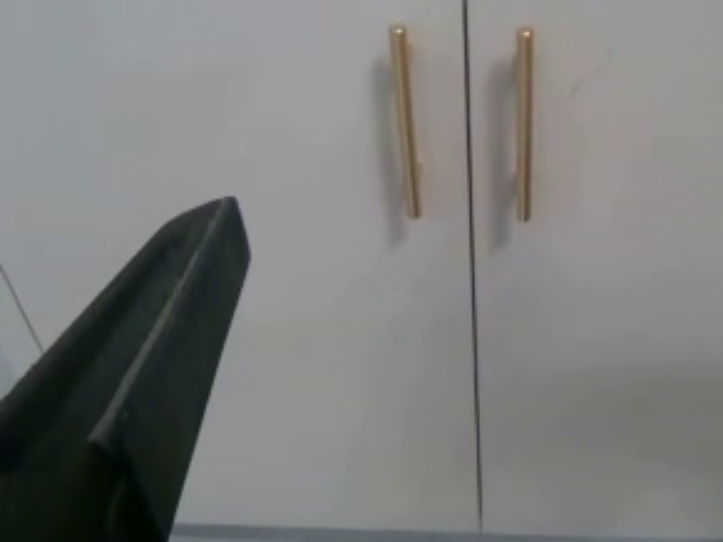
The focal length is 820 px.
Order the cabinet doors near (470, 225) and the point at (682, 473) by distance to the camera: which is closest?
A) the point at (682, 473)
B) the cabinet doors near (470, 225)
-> B) the cabinet doors near (470, 225)
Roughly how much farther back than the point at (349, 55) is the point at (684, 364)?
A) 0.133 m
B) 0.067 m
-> A) 0.133 m
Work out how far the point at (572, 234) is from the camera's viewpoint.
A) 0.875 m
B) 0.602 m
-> B) 0.602 m
